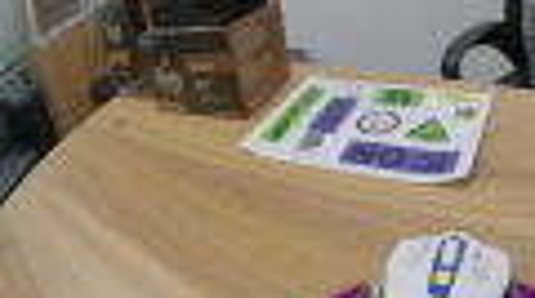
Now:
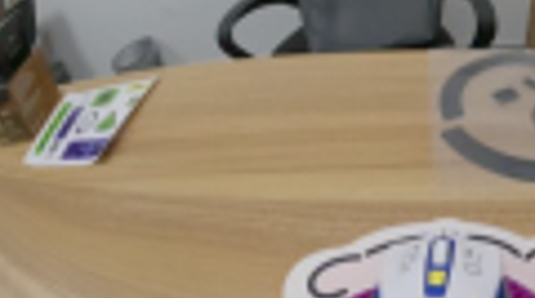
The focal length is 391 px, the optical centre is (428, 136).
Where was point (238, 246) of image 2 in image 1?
out of view
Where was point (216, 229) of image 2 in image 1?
out of view
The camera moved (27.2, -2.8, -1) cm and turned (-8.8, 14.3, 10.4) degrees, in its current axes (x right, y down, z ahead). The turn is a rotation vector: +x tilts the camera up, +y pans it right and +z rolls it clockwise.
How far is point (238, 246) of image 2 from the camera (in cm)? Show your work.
Same point in image 1: out of view, so can't triangulate
Depth by eye ≈ 22.9 cm
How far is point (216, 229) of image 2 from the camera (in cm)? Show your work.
Same point in image 1: out of view, so can't triangulate
Depth by eye ≈ 23.8 cm
